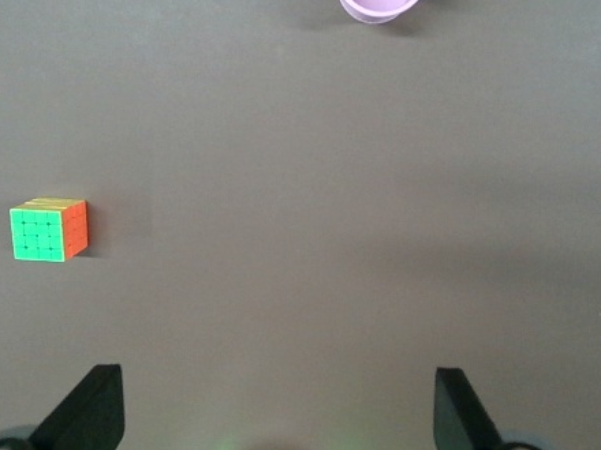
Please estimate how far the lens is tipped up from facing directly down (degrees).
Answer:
16
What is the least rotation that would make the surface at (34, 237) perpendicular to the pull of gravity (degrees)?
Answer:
2
